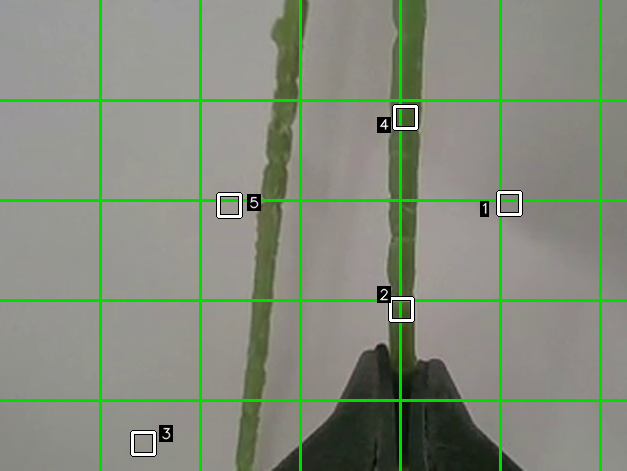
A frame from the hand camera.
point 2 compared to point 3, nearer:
Point 2.
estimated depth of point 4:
18.6 centimetres.
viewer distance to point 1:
17.7 centimetres.
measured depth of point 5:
21.2 centimetres.
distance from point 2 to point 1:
3.6 centimetres.
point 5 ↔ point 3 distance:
7.4 centimetres.
